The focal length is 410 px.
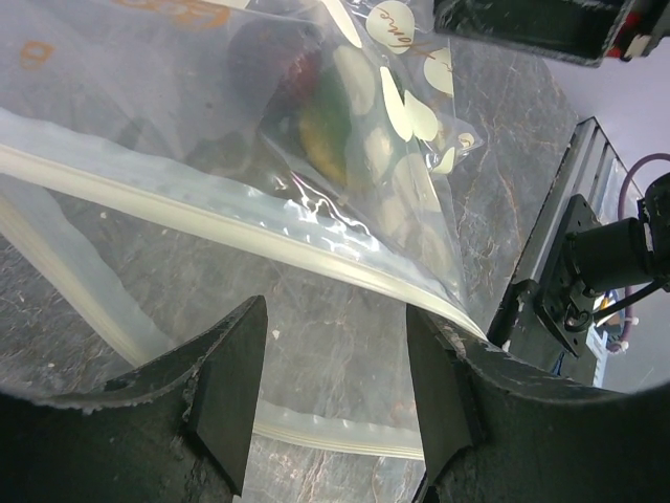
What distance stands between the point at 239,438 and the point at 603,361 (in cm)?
41.6

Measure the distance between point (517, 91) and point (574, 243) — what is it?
198 millimetres

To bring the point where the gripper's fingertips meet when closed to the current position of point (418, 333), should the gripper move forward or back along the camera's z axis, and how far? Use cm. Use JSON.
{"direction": "back", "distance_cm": 2.7}

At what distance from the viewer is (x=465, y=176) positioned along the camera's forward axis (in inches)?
14.02

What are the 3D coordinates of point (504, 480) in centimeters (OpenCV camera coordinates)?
(2.6, 3.7, 6.5)

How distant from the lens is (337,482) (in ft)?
0.672

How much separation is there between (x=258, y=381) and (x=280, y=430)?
0.256ft

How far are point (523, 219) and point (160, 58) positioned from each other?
337mm

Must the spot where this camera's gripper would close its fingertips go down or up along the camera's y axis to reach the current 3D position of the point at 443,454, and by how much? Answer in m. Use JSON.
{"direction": "down", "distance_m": 0.028}

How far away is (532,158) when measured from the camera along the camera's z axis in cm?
44.7

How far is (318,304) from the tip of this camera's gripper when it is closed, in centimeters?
8.1

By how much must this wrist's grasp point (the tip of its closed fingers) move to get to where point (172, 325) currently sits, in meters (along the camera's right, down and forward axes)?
(-0.073, 0.014, 0.032)

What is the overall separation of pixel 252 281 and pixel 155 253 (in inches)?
1.91

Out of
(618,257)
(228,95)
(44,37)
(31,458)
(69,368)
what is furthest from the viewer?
(618,257)

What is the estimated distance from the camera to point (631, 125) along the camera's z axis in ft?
1.934

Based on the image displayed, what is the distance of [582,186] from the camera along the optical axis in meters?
0.509

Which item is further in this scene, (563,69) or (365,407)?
(563,69)

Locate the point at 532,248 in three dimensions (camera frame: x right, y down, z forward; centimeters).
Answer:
(18.4, -0.2, 39.2)

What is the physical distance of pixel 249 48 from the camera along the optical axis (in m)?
0.242

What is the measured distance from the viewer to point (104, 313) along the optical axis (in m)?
0.166

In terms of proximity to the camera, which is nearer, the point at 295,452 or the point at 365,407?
the point at 295,452

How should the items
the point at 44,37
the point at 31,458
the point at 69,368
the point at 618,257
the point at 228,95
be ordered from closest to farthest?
the point at 31,458 < the point at 69,368 < the point at 44,37 < the point at 228,95 < the point at 618,257

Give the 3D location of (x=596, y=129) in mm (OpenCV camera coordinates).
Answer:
(379, -181, 602)

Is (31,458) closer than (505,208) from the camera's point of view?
Yes

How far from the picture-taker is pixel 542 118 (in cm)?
49.8

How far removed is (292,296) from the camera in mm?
221

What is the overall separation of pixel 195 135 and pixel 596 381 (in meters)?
0.402
